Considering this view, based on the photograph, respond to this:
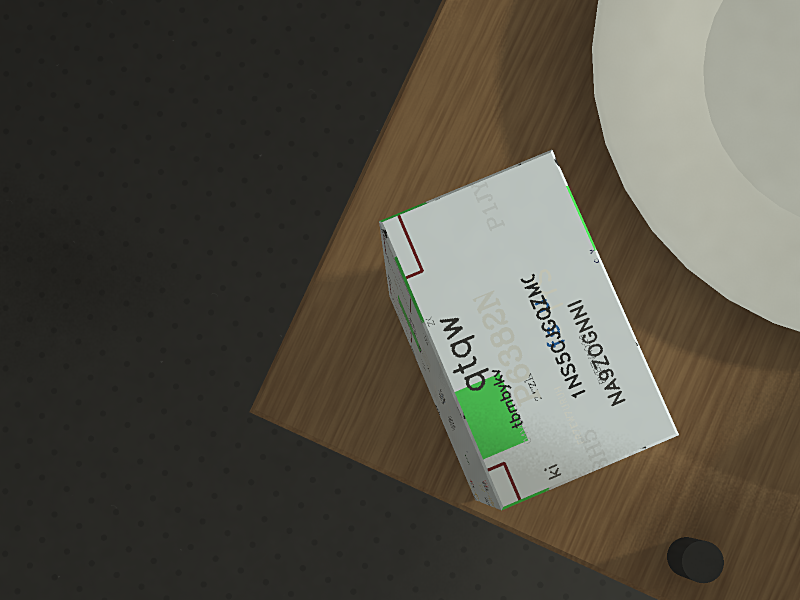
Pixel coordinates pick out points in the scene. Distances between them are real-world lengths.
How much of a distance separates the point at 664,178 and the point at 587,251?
6.66 inches

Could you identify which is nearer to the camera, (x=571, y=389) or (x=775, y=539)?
(x=571, y=389)

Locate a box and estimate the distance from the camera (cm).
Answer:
[520, 334], 38.8 cm

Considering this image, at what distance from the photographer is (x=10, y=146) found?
1.370m

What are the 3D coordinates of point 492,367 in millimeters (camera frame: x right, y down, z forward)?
(27, 20, 387)

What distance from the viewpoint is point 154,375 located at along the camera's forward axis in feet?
4.387

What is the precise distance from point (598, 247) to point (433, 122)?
8.8cm

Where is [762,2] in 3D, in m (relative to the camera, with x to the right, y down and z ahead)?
(0.155, -0.127, 0.570)

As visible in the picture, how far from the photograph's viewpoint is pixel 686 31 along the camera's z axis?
0.565 meters

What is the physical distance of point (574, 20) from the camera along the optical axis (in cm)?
57.4

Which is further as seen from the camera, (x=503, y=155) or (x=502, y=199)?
(x=503, y=155)

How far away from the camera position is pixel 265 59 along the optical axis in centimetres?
137.9

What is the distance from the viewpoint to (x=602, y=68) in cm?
54.8

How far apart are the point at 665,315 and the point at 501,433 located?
19.3 centimetres

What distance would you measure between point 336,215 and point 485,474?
982 millimetres

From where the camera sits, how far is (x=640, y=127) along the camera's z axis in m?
0.550

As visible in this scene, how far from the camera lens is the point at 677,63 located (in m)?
0.562
